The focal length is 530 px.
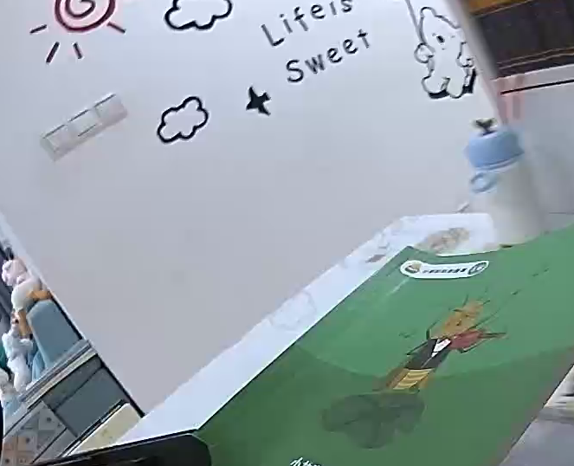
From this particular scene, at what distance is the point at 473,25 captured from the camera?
2.017 feet

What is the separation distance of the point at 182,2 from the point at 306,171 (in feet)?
2.376

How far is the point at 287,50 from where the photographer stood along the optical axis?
5.981ft

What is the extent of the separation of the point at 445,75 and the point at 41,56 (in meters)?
1.553

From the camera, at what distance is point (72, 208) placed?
1.459 metres

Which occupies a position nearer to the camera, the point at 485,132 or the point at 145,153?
the point at 485,132

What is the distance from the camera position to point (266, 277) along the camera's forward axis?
1708mm

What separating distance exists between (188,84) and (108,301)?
27.99 inches

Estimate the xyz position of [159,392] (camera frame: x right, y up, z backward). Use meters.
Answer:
(-0.395, -0.471, -1.551)

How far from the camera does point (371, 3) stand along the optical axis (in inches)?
78.94

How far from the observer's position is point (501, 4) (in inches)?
22.33

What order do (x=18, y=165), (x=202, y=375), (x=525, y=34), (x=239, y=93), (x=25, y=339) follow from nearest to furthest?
(x=525, y=34)
(x=202, y=375)
(x=18, y=165)
(x=239, y=93)
(x=25, y=339)

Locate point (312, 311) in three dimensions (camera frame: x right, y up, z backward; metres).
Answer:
(0.033, -0.104, -0.703)

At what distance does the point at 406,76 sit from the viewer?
206.1 cm

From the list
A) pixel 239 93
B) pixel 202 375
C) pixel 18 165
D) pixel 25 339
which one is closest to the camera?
pixel 202 375

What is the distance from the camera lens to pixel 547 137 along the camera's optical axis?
59.0 cm

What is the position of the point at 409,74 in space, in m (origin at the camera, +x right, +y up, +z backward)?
(0.464, 0.664, -2.071)

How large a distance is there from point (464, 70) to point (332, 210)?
100.0 centimetres

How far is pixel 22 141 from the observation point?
4.581 ft

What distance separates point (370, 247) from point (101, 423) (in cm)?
112.8

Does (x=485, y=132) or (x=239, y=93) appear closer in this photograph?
(x=485, y=132)

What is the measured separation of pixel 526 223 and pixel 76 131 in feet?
4.220

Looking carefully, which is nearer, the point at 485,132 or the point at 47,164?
the point at 485,132
